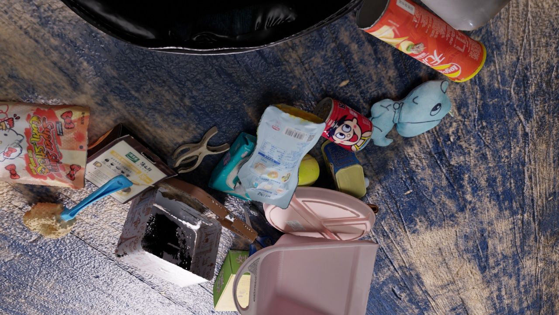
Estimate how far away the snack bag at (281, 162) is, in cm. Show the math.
Edge pixels: (297, 108), (255, 200)
Actual size across the view ≈ 17.2 cm
Size in pixels = √((297 - 255)² + (200 - 108)²) = 101 px
Focal length ≈ 400 px
Depth = focal length · actual size / size in pixels = 400 · 17.2 / 101 = 68.1 cm
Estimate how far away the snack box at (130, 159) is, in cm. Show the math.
Edge pixels: (88, 147), (176, 174)
Actual size across the view ≈ 15.5 cm
Size in pixels = √((176 - 88)² + (174 - 147)²) = 92 px
Depth = focal length · actual size / size in pixels = 400 · 15.5 / 92 = 67.4 cm
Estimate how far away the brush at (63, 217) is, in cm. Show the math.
Edge pixels: (23, 222), (132, 184)
Actual size across the view ≈ 19.8 cm
Size in pixels = √((132 - 23)² + (222 - 184)²) = 115 px
Depth = focal length · actual size / size in pixels = 400 · 19.8 / 115 = 68.9 cm
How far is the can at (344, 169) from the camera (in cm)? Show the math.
Edge pixels: (333, 142), (359, 198)
Actual size across the view ≈ 11.7 cm
Size in pixels = √((359 - 333)² + (198 - 142)²) = 62 px
Depth = focal length · actual size / size in pixels = 400 · 11.7 / 62 = 75.5 cm
